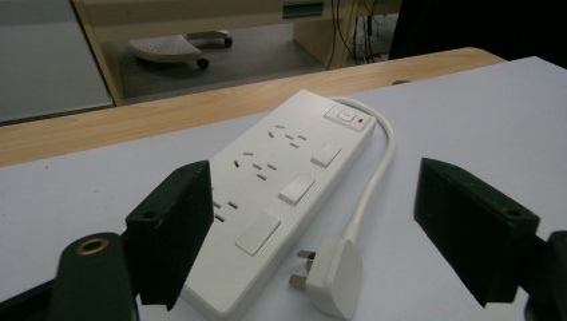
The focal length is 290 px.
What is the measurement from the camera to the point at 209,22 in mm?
1188

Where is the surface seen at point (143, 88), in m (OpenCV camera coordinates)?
(-0.729, -0.374, 1.503)

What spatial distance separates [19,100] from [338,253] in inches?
55.46

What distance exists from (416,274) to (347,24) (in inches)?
59.41

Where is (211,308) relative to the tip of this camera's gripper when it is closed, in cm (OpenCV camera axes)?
(-4.6, 6.8, 3.3)

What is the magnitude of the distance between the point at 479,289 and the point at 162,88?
1.64 meters

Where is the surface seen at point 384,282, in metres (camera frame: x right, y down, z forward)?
(0.064, 0.078, 0.185)

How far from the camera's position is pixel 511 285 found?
69 millimetres

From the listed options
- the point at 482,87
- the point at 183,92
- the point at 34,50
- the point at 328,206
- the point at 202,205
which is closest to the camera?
the point at 202,205

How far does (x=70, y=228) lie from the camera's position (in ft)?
0.66

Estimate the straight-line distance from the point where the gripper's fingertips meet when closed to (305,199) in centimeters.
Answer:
8.8

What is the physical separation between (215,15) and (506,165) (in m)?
1.19

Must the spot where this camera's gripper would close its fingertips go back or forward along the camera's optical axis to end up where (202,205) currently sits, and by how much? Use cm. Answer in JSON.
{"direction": "back", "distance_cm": 2.1}

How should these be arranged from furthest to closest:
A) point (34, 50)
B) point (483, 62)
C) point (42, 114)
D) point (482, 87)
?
point (42, 114) → point (34, 50) → point (483, 62) → point (482, 87)

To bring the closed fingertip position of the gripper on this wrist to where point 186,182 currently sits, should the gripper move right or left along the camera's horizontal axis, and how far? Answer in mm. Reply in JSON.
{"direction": "left", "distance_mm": 37}

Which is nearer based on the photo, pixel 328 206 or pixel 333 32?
pixel 328 206

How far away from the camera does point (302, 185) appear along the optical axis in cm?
20.7

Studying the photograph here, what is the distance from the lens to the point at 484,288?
0.235 ft

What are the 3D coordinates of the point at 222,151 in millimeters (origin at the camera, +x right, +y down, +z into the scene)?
(-48, -7, 228)

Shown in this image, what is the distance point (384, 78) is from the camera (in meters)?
0.42

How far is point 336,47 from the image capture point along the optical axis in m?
1.59

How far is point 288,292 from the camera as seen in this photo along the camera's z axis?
0.18 meters

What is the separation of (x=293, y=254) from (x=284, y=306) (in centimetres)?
3.4

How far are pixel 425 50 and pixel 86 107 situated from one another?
1.46 meters

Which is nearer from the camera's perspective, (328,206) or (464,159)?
(328,206)

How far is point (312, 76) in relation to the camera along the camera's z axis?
41.6 cm

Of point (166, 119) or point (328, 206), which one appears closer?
point (328, 206)
